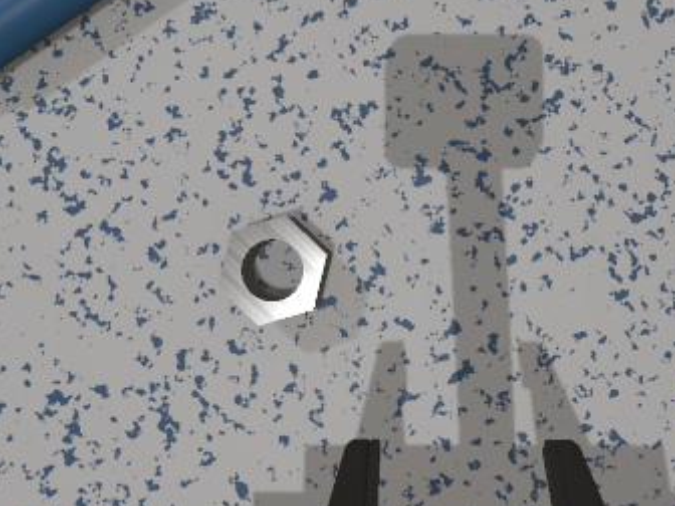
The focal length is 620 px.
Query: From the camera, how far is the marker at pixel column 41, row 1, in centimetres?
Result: That's 17.2 centimetres.
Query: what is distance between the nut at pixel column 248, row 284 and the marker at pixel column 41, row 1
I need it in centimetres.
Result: I'd say 9.2 centimetres.
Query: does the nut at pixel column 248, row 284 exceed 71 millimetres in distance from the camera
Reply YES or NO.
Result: YES
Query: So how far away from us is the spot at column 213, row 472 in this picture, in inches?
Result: The spot at column 213, row 472 sits about 7.2 inches away.
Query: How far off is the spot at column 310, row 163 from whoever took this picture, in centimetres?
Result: 17.9 centimetres.
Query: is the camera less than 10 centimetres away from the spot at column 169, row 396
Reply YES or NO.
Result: NO
